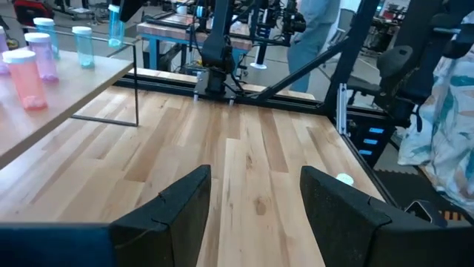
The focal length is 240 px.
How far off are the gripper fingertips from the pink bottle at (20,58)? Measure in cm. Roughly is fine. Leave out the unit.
30
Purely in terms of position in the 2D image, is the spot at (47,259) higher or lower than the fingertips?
lower
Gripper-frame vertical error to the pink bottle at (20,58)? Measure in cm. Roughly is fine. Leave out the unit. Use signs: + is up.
5
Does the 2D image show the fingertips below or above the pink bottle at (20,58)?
below
